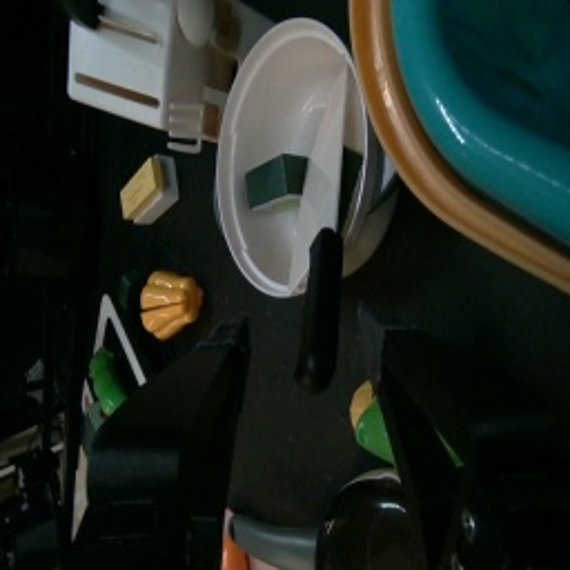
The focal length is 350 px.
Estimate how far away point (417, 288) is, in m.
0.20
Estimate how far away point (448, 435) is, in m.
0.08
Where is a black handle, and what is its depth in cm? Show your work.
Position in the image: (321, 312)
Opposite edges: (303, 307), (338, 311)
Apparent size = sqrt((338 - 303)^2 + (311 - 307)^2) = 35 px
Physical size: about 1.4 cm
Depth = focal length * physical size / apparent size = 350 * 1.4 / 35 = 14.0 cm
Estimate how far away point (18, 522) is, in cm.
72.8
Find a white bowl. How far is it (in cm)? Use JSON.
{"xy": [277, 99], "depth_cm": 21.9}
